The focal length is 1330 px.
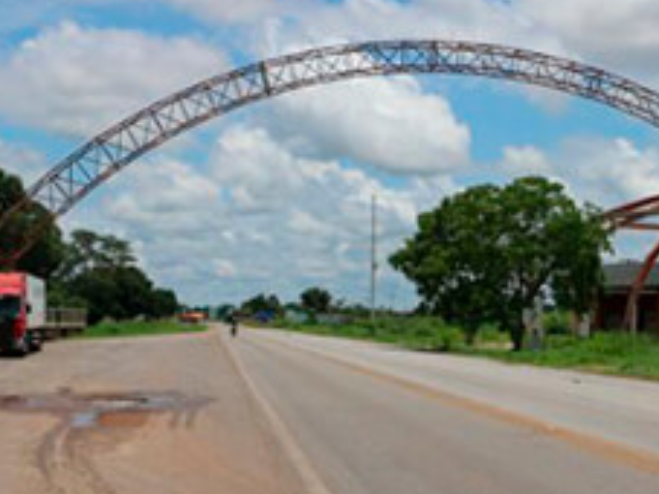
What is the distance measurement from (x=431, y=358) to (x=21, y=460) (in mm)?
41572

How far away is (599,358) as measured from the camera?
52.4m

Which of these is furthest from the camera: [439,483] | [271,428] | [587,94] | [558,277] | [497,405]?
[558,277]

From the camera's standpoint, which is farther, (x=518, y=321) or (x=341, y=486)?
(x=518, y=321)

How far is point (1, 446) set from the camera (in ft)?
57.4

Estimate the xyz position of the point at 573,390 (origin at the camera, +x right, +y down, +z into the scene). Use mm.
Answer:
(5606, 3326, 30176)

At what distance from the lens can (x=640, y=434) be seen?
58.3 feet

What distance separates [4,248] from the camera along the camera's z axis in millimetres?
65710

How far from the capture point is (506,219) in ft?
230

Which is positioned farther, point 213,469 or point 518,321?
point 518,321

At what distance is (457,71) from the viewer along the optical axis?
192 feet

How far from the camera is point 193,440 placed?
725 inches

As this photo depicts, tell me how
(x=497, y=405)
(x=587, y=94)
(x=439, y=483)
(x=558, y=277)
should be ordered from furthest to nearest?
1. (x=558, y=277)
2. (x=587, y=94)
3. (x=497, y=405)
4. (x=439, y=483)

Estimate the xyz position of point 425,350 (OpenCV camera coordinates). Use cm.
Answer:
(546, 587, 7543)

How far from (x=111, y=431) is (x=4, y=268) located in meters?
43.4

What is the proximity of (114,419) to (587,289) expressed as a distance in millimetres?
51842

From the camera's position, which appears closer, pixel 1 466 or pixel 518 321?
pixel 1 466

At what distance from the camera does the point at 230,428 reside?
66.9 ft

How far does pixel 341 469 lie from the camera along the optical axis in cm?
1470

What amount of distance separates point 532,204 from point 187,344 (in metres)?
19.7

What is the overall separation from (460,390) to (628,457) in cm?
1449

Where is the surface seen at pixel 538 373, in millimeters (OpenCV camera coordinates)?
(6710, 4078, 42260)

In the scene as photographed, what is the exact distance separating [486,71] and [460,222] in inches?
606
